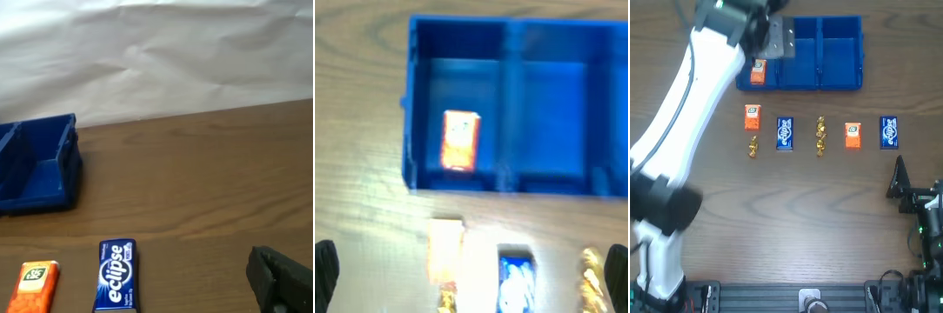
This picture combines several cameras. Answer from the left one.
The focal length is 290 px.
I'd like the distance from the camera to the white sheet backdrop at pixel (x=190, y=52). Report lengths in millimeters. ~553 mm.
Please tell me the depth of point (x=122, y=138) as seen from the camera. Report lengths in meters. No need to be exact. ~0.55 m.
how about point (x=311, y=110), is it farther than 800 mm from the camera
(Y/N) N.
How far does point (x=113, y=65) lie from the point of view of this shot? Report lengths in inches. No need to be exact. ~21 in.
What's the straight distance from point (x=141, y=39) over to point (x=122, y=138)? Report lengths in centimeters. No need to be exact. ~19 cm.
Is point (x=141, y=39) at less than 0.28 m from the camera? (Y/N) N.
